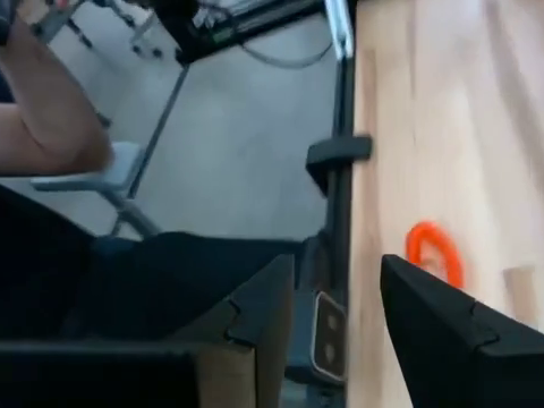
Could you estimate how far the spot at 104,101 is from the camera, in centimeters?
311.3
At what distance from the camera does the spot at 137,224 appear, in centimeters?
101.9
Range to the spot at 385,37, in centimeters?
39.7
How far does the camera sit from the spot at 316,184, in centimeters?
34.2
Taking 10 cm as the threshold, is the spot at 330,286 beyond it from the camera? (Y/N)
Y
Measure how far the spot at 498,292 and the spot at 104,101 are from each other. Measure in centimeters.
338.1
